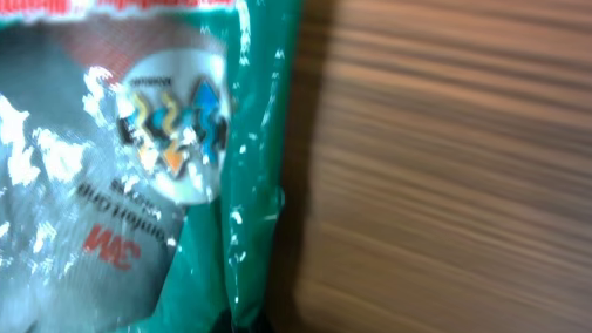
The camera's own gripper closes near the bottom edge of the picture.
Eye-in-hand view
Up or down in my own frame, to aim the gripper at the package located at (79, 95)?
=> For pointing at the package located at (79, 95), the required vertical shift in the gripper's frame is up.
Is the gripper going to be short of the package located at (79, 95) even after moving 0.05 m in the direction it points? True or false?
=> False
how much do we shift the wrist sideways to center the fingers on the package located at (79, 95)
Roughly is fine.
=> 4 cm to the left to line up with the package located at (79, 95).
